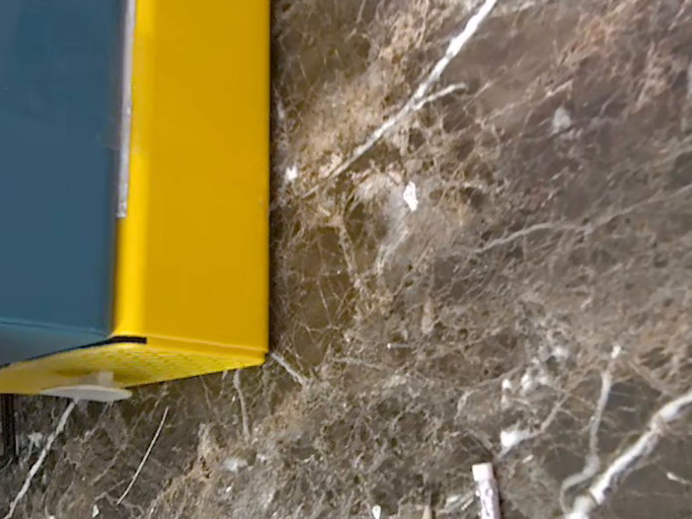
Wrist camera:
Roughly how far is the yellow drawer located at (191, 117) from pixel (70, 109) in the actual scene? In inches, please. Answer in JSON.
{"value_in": 2.0}

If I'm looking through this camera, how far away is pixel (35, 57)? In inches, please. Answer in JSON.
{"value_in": 10.0}

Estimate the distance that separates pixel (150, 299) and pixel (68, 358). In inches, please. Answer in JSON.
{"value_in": 2.3}

